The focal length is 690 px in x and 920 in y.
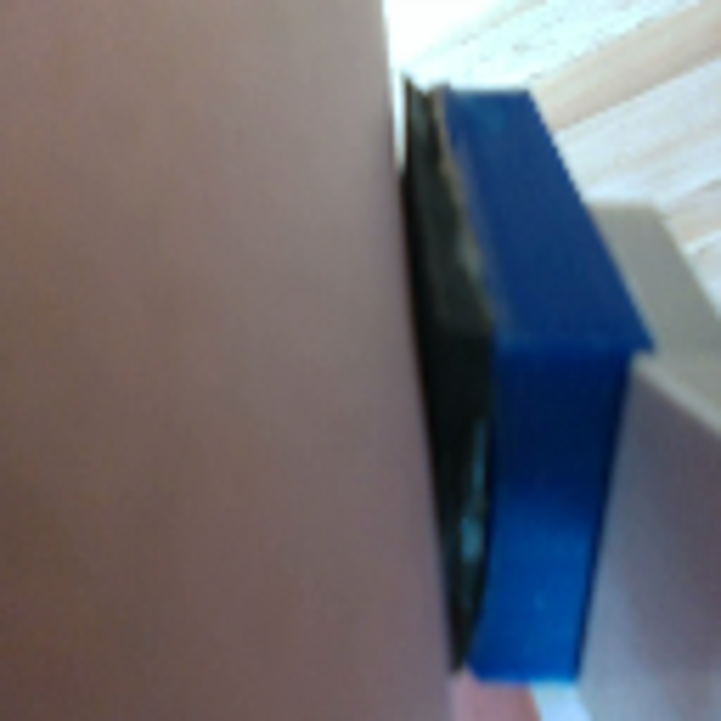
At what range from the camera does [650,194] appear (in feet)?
1.718

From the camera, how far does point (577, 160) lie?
506 mm

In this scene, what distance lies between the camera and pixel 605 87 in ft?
1.582

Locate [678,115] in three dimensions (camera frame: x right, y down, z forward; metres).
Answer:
(0.224, -0.129, 0.497)

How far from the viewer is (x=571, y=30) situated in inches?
18.19

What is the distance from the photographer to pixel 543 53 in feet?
1.534

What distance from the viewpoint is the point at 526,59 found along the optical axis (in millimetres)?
468

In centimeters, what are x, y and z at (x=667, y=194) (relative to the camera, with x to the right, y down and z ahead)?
(22.8, -9.2, 52.4)

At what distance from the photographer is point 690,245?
0.545 meters

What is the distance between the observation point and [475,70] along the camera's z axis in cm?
46.9

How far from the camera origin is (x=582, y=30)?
463mm

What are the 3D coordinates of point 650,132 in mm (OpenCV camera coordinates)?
(206, -121, 500)
